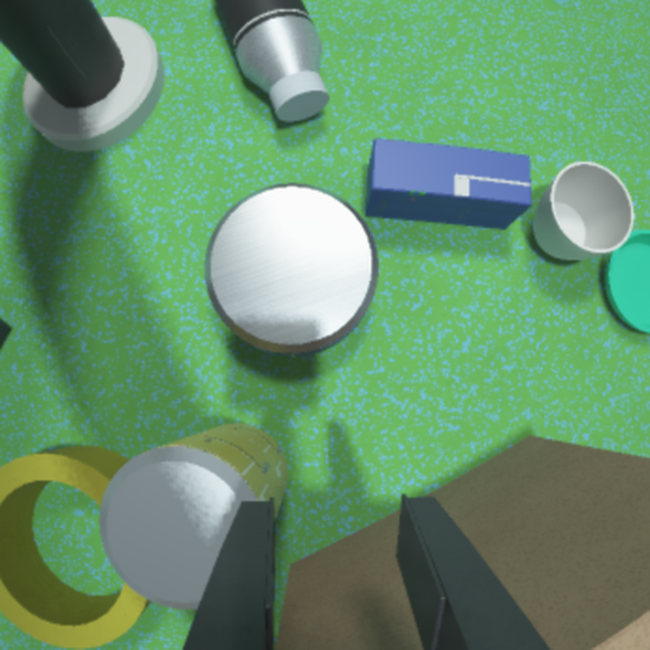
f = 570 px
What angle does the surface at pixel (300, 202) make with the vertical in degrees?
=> 90
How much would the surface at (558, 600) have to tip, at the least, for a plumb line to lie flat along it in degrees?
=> 0
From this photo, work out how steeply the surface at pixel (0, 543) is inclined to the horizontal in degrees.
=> 89
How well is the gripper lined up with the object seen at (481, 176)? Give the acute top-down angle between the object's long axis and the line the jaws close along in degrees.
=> 5
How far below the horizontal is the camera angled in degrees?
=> 83
